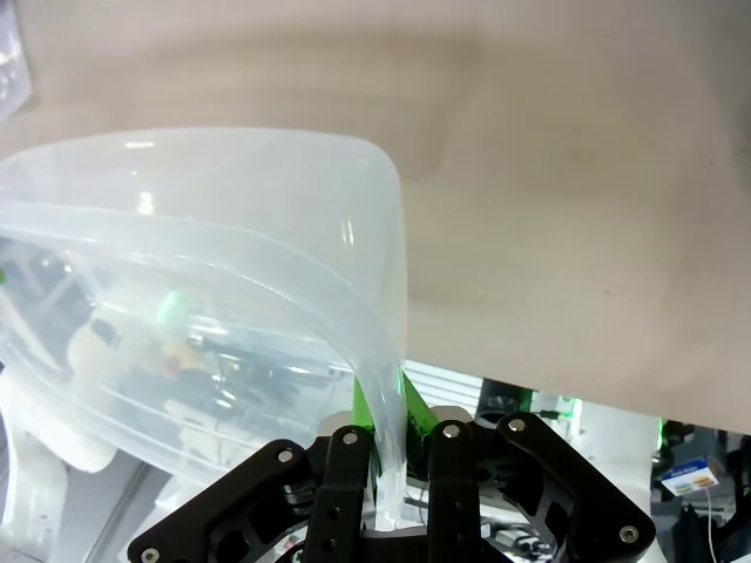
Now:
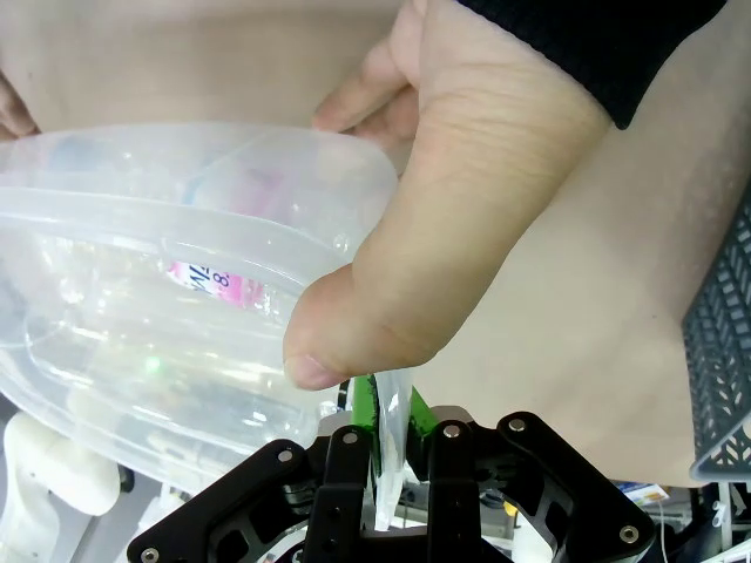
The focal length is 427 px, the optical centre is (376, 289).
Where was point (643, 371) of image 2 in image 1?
[739, 243]
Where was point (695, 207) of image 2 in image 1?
out of view
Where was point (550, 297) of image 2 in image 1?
[626, 120]
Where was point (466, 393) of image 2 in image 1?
[525, 285]
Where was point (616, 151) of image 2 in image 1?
out of view
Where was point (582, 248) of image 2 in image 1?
[655, 47]
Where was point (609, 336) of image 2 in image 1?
[699, 183]
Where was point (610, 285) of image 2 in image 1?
[694, 103]
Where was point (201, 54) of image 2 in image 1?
out of view
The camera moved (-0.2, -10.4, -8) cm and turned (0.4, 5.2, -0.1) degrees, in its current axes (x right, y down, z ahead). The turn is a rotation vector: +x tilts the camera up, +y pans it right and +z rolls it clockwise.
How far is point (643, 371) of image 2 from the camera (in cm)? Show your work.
Match in image 1: (739, 243)
Lens distortion: too large to triangulate
Estimated depth ≈ 32.5 cm
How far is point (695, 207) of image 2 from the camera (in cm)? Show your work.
Match in image 1: out of view, so can't triangulate
Estimated depth ≈ 21.7 cm
